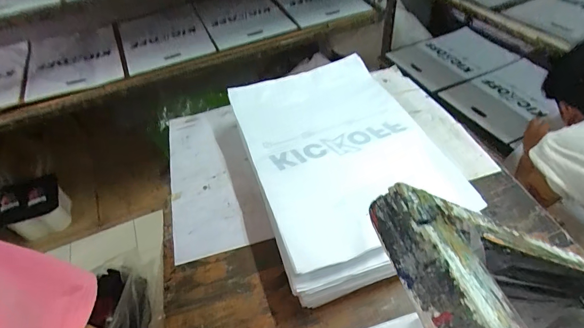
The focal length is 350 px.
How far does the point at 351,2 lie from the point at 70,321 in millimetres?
1988

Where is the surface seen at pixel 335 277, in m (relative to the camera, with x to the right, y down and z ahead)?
(0.071, 0.185, 0.575)

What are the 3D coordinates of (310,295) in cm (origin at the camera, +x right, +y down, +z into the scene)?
(3.0, 21.5, 57.6)

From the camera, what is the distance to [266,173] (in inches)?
28.02

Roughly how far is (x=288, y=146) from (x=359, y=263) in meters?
0.292

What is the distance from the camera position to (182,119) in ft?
3.339

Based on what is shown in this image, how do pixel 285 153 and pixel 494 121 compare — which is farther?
pixel 494 121

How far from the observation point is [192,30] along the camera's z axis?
1.484m

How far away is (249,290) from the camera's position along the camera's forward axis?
0.636 metres

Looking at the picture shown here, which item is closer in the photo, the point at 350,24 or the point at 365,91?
the point at 365,91

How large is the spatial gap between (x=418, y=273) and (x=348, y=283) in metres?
0.406

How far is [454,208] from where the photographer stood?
0.844 feet

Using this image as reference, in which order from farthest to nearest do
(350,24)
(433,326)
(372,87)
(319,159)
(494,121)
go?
1. (350,24)
2. (494,121)
3. (372,87)
4. (319,159)
5. (433,326)

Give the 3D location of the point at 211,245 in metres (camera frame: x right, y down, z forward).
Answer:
(-0.160, 0.161, 0.697)

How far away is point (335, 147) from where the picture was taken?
75.4 cm

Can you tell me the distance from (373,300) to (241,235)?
27.5cm

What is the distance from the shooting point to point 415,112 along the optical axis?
89.2 centimetres

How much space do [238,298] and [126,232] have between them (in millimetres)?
1373

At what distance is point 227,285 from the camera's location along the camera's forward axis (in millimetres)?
644

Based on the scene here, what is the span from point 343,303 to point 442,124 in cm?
51.5

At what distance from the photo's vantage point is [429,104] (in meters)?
0.921

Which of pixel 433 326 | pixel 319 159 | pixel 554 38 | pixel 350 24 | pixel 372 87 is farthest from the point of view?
pixel 350 24

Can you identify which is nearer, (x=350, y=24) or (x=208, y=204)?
(x=208, y=204)
